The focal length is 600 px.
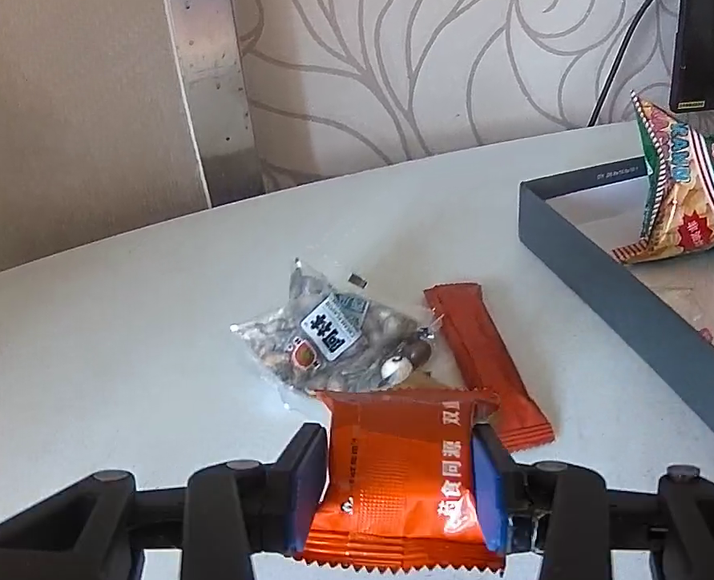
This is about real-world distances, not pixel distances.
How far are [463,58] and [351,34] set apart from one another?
0.397ft

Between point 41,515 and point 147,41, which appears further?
point 147,41

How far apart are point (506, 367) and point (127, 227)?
0.388 m

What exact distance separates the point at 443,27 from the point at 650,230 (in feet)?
1.096

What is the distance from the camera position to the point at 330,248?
393 millimetres

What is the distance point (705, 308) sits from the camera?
0.298m

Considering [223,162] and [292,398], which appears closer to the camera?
[292,398]

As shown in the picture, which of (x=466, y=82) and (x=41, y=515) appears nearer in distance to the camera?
(x=41, y=515)

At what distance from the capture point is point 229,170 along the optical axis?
1.675ft

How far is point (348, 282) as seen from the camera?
1.060 ft

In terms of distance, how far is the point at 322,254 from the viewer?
0.386 meters

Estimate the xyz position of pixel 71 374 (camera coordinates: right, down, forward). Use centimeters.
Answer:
(-16.5, 4.8, 31.5)

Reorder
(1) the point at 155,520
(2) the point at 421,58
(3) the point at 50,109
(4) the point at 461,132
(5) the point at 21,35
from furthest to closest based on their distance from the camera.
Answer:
(4) the point at 461,132 → (2) the point at 421,58 → (3) the point at 50,109 → (5) the point at 21,35 → (1) the point at 155,520

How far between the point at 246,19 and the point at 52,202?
0.785 ft

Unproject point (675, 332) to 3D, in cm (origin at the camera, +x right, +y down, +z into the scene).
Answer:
(14.3, 1.9, 24.4)

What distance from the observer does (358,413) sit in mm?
152

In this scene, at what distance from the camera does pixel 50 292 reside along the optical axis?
38.9 centimetres

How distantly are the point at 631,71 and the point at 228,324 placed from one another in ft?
1.853

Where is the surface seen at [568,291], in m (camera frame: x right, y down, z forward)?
(0.121, 0.000, 0.330)

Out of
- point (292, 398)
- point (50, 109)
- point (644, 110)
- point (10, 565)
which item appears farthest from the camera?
point (50, 109)

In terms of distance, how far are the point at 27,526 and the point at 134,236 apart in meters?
0.388

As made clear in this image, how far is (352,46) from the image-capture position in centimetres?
54.0

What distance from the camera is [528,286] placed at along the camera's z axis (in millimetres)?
338
